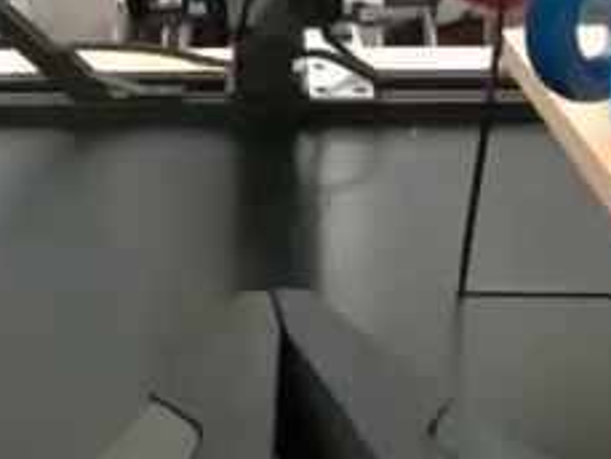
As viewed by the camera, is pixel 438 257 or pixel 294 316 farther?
pixel 438 257

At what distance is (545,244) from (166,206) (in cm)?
23.4

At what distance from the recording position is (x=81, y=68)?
663mm

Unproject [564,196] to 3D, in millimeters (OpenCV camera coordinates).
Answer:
(166, -23, 589)

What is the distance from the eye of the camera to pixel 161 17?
0.505m

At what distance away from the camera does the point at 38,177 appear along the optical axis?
59.5 centimetres

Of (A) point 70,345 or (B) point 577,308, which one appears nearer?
(A) point 70,345

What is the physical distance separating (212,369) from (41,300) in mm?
411

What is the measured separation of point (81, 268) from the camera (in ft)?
1.623

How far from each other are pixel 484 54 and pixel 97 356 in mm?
519

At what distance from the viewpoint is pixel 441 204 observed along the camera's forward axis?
0.574 m

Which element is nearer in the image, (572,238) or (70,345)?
(70,345)

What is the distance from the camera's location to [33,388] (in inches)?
15.91

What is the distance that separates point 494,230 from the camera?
546 millimetres

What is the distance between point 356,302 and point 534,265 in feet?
0.363

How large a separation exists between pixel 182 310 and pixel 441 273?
5.82 inches

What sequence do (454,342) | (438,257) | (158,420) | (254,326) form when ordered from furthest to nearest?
(438,257), (454,342), (254,326), (158,420)

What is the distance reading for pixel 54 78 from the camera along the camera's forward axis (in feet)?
2.181

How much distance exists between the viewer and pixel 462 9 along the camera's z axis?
11.164 feet

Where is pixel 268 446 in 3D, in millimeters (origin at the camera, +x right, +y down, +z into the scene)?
(-3, 17, 68)

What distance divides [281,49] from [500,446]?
615 millimetres

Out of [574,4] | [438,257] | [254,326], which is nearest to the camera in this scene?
[254,326]

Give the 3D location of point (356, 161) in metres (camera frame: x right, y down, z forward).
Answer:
(0.034, -0.049, 0.627)
